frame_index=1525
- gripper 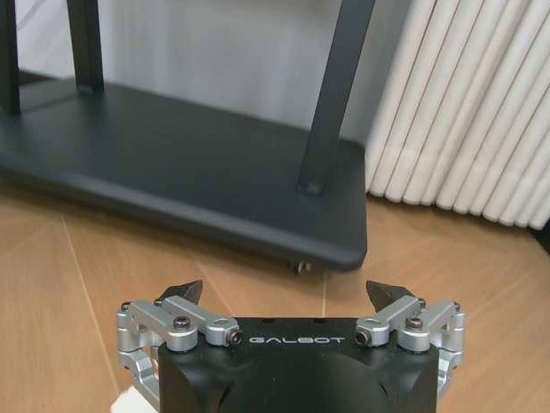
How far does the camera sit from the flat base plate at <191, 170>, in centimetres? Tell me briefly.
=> The flat base plate at <191, 170> sits about 44.6 centimeters away.
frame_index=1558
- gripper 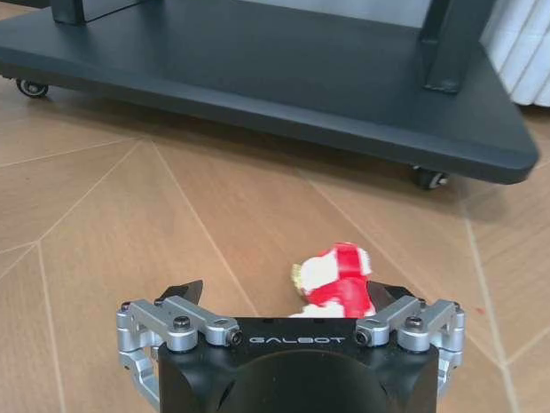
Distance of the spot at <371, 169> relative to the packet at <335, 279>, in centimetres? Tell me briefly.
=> About 22.7 centimeters.
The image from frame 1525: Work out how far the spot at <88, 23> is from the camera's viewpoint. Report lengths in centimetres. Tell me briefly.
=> It's 55.9 centimeters away.
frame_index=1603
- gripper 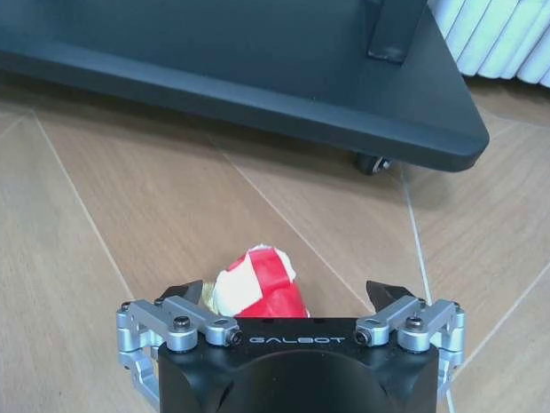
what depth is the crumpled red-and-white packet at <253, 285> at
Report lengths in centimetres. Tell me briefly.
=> Estimated at 20.5 centimeters.
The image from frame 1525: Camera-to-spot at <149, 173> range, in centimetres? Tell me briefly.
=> 41.8 centimeters or so.
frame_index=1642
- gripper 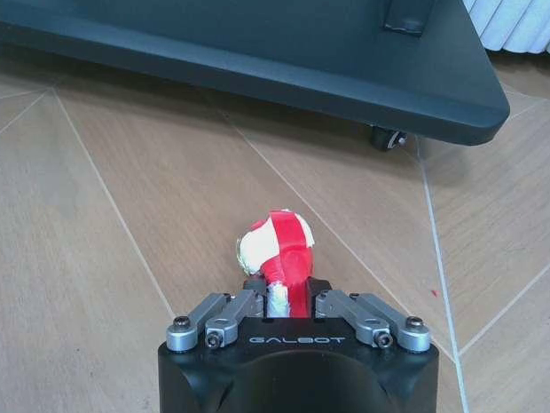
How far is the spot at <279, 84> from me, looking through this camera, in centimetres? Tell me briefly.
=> It's 28.3 centimeters away.
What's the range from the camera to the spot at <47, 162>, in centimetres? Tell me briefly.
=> Roughly 30.0 centimeters from the viewpoint.
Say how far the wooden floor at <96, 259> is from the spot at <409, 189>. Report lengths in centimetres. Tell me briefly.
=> I'd say 28.1 centimeters.
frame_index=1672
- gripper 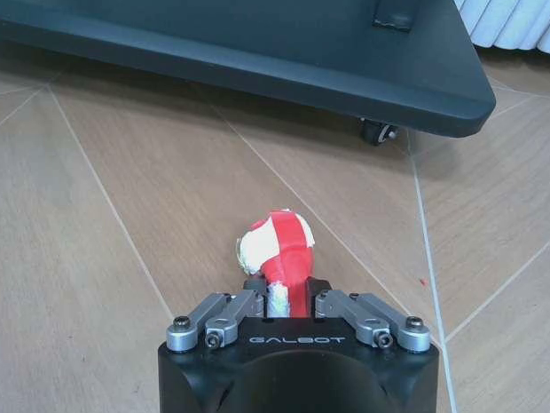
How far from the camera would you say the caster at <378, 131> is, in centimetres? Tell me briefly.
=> Around 35.0 centimeters.
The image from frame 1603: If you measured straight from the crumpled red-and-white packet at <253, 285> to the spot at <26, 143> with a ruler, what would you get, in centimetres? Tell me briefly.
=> It's about 27.7 centimeters.
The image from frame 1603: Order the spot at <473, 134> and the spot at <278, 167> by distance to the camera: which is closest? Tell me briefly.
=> The spot at <473, 134> is nearer the lens.
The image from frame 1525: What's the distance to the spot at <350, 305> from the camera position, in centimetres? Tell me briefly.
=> Roughly 41.8 centimeters from the viewpoint.
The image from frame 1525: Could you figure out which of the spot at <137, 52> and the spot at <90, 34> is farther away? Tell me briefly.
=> That would be the spot at <137, 52>.
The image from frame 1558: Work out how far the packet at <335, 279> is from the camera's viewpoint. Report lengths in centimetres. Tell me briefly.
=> Depth: 25.5 centimeters.
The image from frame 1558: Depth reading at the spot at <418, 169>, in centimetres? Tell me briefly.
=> Around 41.2 centimeters.
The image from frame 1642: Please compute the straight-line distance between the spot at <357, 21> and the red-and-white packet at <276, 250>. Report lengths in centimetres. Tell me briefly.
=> My estimate is 27.9 centimeters.
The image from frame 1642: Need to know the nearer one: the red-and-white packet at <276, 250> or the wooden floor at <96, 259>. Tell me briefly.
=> The red-and-white packet is closer.
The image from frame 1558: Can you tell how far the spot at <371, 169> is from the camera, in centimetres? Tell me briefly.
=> 44.3 centimeters, roughly.
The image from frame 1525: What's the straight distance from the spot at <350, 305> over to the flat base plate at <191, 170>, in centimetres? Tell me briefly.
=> Just about 25.9 centimeters.
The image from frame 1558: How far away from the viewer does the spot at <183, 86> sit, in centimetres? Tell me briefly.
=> It's 38.3 centimeters away.
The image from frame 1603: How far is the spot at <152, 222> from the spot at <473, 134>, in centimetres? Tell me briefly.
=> It's about 27.8 centimeters.
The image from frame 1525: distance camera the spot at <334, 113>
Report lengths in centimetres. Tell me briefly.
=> 39.8 centimeters or so.
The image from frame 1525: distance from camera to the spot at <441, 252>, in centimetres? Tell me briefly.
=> Approximately 54.3 centimeters.
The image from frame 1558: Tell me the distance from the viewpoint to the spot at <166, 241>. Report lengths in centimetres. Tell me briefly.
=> About 32.9 centimeters from the camera.
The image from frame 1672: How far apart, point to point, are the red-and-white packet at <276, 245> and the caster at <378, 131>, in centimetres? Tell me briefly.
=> The distance is about 20.2 centimeters.
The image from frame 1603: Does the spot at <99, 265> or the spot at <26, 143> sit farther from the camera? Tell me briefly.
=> My answer is the spot at <26, 143>.
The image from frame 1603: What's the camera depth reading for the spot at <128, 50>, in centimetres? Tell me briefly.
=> The depth is 29.8 centimeters.
